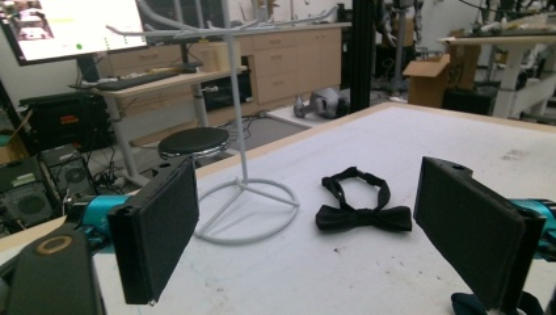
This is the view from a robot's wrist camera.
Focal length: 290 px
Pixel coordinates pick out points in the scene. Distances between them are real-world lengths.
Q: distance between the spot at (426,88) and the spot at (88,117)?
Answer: 2.66 meters
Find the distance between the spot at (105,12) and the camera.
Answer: 1.41 meters
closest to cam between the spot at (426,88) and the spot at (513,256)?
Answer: The spot at (513,256)
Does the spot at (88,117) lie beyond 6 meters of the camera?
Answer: No
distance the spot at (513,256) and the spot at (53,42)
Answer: 1.70 meters
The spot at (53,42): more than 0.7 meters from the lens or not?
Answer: Yes
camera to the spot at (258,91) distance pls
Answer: 2.95 meters
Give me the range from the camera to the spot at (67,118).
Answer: 2.20 meters
